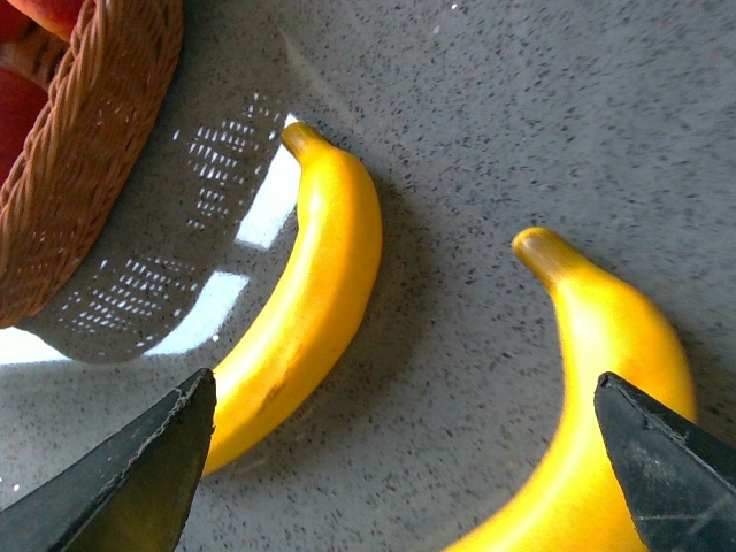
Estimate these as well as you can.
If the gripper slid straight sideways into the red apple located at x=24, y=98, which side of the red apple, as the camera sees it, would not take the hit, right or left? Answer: left
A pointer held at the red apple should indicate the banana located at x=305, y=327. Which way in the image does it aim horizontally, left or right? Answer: right
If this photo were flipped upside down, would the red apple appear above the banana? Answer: no
